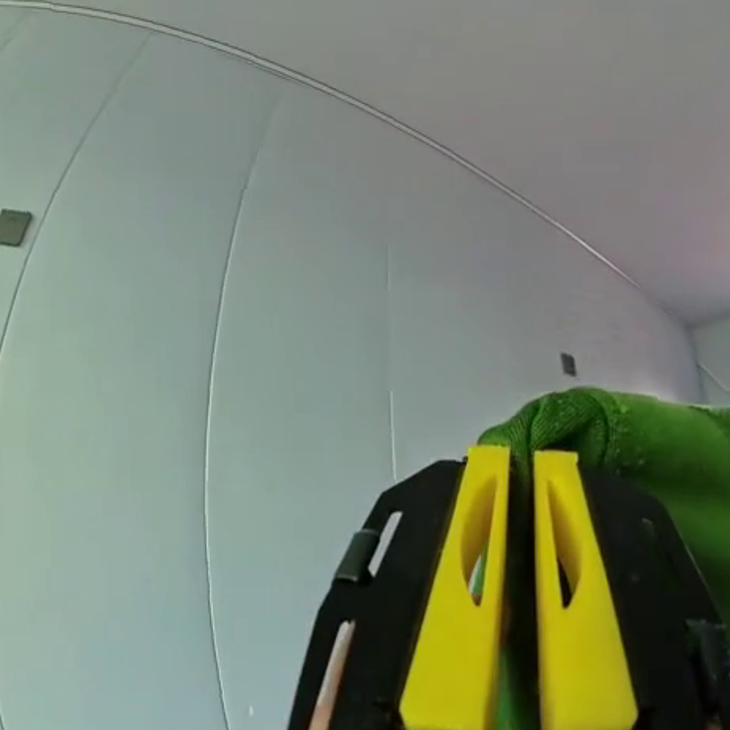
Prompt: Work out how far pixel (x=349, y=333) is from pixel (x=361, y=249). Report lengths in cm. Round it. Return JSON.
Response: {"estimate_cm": 33}

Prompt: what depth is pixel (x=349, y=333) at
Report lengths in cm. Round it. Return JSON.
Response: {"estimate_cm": 139}

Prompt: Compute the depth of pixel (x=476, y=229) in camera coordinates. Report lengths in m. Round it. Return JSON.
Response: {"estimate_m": 1.91}

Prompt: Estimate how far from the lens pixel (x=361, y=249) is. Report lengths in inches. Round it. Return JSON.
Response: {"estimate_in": 60}

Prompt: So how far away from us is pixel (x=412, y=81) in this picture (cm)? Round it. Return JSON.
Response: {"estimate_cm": 171}

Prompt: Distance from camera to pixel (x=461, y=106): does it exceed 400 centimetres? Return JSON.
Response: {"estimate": false}

